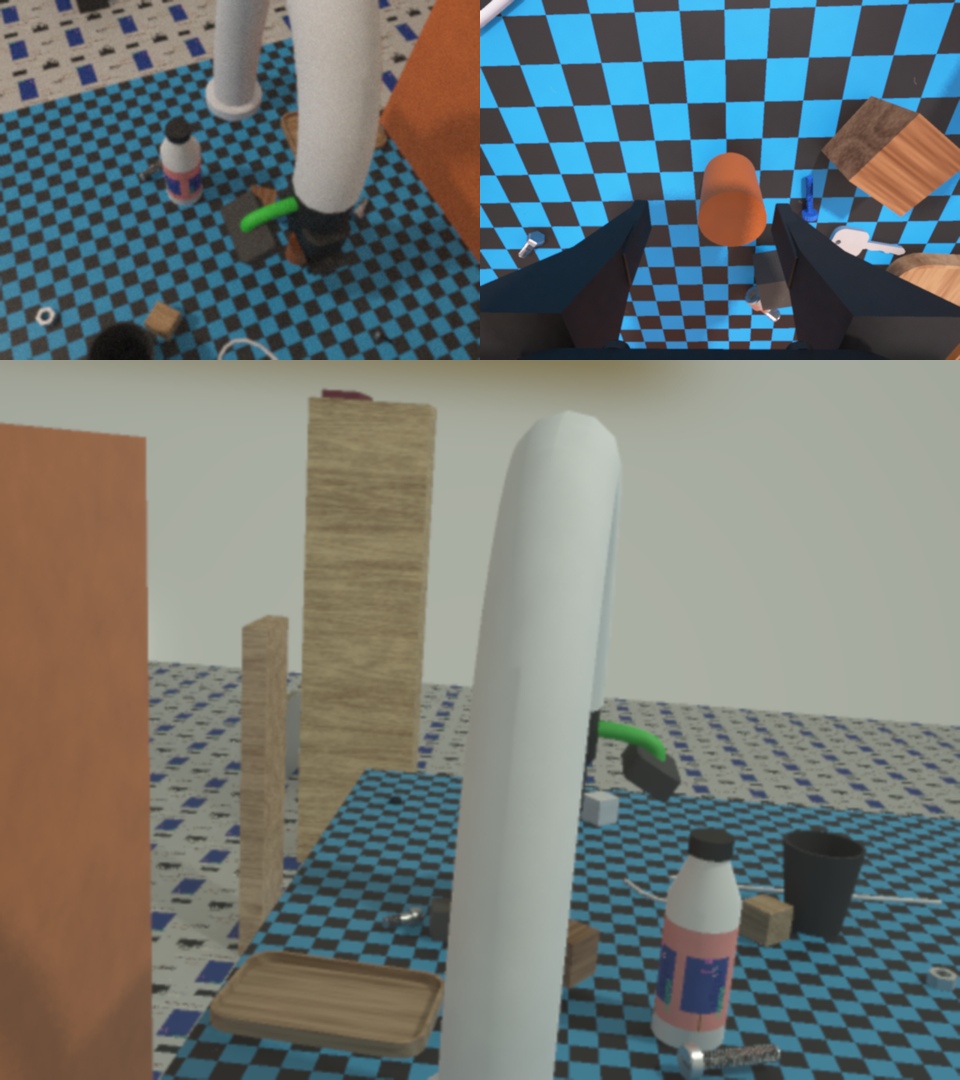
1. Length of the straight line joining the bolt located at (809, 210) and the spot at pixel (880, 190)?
About 4.8 centimeters
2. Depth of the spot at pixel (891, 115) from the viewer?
About 11.0 centimeters
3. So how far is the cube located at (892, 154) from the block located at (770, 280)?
About 10.1 centimeters
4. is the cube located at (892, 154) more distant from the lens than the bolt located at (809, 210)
No
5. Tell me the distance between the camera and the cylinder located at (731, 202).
About 11.0 centimeters
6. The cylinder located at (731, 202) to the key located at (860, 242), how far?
About 11.6 centimeters
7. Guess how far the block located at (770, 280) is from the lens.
About 16.0 centimeters
